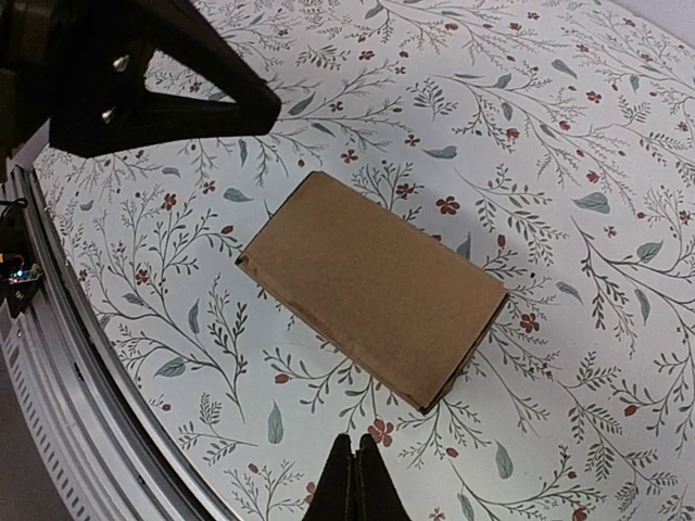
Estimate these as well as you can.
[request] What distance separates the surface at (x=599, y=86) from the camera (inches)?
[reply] approx. 11.2 in
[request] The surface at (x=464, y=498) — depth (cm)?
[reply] approx. 19.6 cm
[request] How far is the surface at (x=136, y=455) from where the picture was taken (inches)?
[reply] approx. 9.6 in
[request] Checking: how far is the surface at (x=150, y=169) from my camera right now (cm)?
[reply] approx. 35.2 cm
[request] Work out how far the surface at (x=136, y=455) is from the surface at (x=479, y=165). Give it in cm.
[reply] approx. 37.2 cm
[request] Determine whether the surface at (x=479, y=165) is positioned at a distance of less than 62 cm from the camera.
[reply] yes
